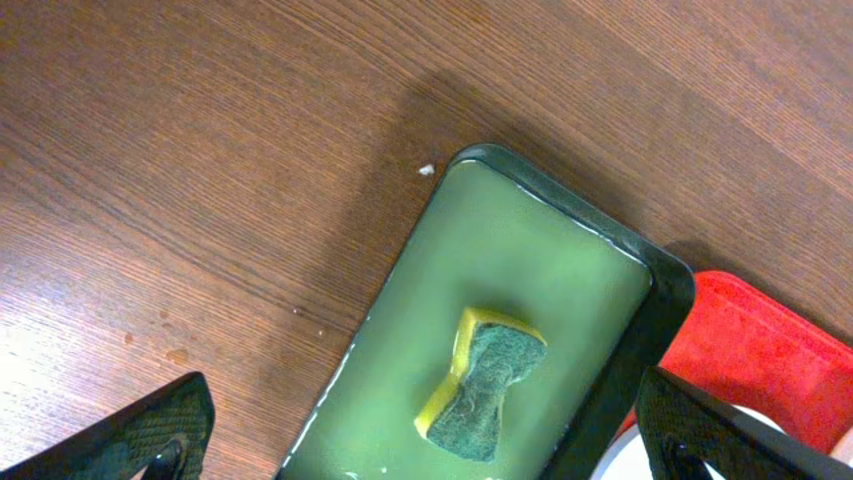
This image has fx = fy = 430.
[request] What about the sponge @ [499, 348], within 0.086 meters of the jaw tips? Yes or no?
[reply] no
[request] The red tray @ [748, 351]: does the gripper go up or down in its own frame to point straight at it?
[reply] down
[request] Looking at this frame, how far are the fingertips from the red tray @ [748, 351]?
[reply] 0.358 meters
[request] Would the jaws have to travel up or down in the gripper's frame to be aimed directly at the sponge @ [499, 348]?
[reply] down
